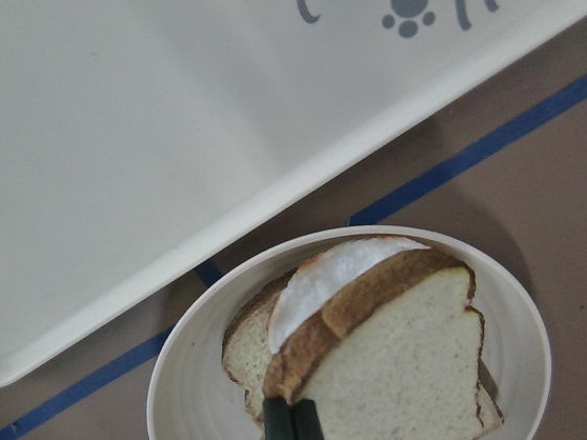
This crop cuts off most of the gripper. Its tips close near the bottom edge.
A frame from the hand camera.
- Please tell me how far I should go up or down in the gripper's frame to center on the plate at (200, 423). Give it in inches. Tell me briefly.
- Go 1.6 inches down.
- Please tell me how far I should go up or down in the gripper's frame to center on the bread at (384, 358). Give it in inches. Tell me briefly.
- Roughly 0.7 inches up.
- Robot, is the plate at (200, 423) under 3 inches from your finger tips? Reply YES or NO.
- NO
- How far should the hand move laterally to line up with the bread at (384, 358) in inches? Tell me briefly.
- That's 1.4 inches to the right.
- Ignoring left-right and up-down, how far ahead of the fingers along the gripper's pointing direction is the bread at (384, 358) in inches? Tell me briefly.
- The bread at (384, 358): 0.7 inches.
